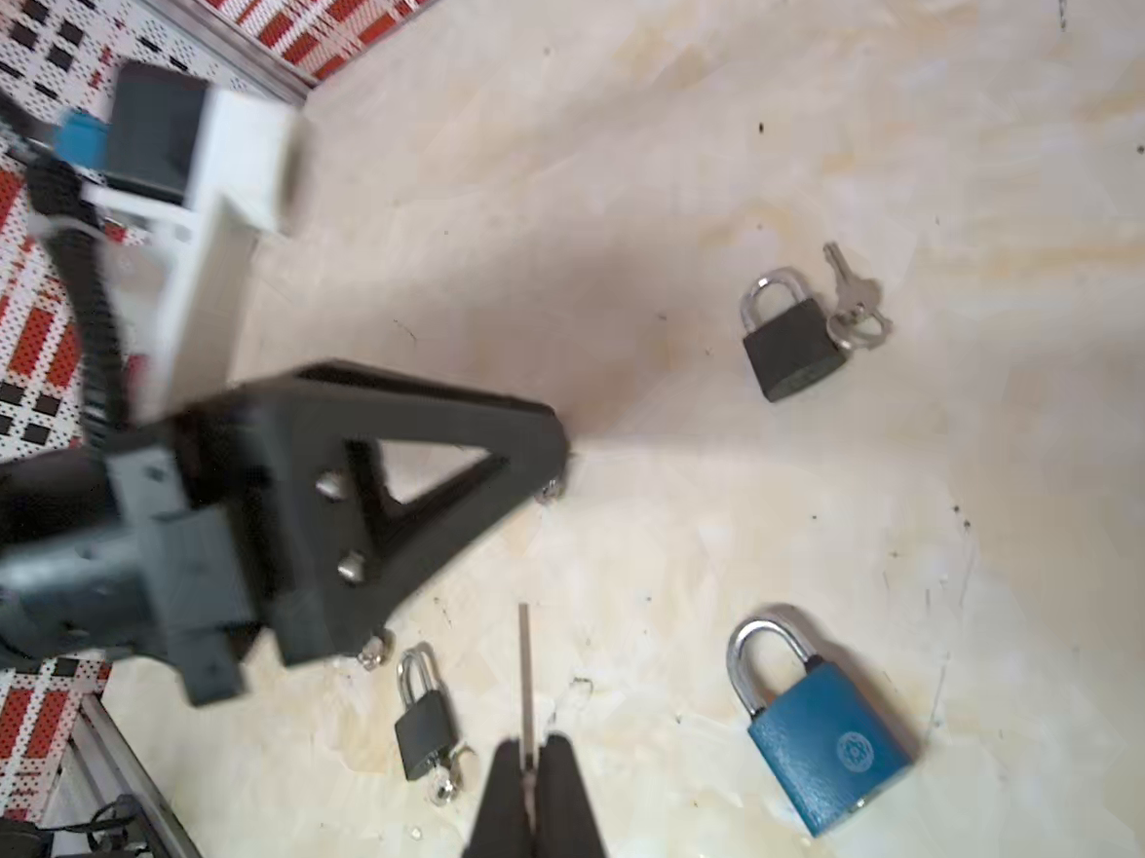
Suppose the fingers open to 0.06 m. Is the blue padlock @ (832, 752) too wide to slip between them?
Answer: No.
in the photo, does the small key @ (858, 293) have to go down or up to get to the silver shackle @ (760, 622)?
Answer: Down.
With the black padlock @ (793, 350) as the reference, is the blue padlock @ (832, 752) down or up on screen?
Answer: Down.
